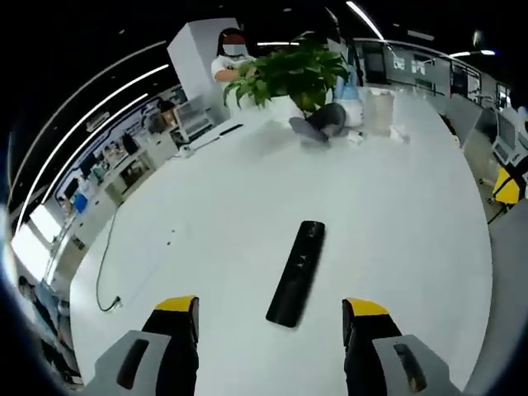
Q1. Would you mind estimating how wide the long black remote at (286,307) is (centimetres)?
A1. 3.7 cm

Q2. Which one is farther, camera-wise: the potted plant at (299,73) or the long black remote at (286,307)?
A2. the potted plant

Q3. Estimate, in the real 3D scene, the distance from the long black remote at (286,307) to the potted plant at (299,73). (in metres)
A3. 0.502 m

